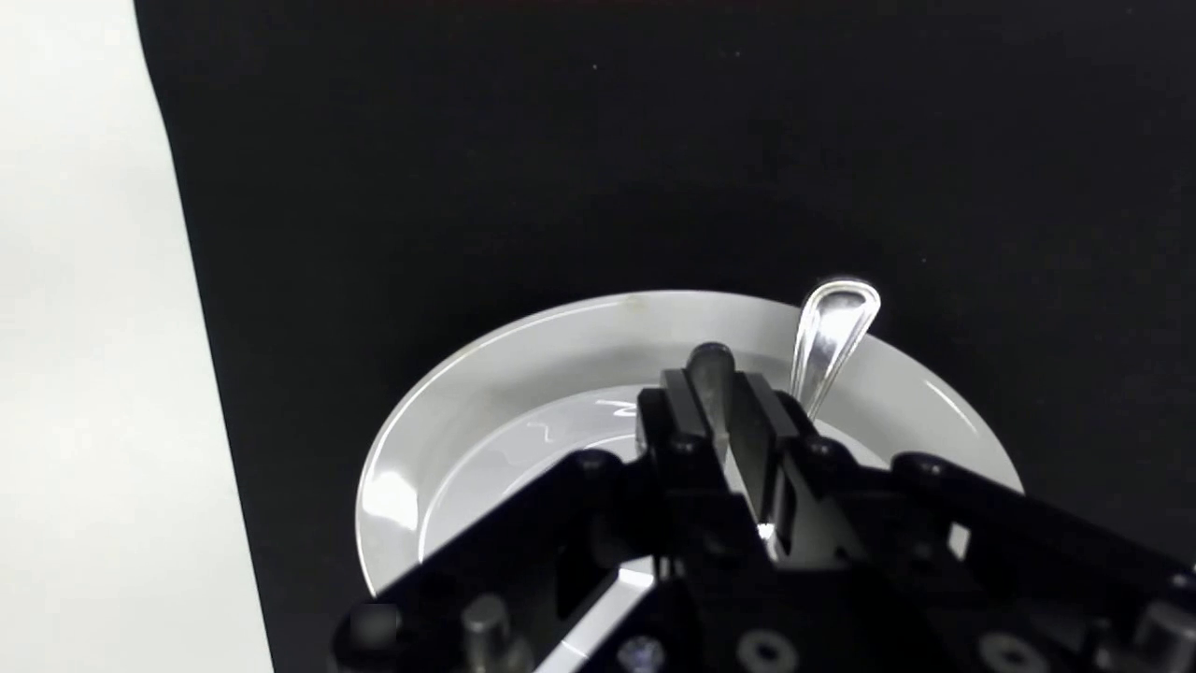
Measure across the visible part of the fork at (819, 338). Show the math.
Physical size ≈ 1.7 cm
Edges: (798, 326), (849, 357)
Size in pixels = √((849 − 798)² + (357 − 326)²) = 60 px
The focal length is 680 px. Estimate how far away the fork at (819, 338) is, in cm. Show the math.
Distance = focal length × physical size / size in pixels = 680 × 1.7 / 60 = 19.3 cm
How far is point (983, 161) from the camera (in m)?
0.19
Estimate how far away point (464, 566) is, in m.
0.09
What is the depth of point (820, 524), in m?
0.11
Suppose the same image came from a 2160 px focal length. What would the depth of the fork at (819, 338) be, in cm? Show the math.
Distance = focal length × physical size / size in pixels = 2160 × 1.7 / 60 = 61.2 cm
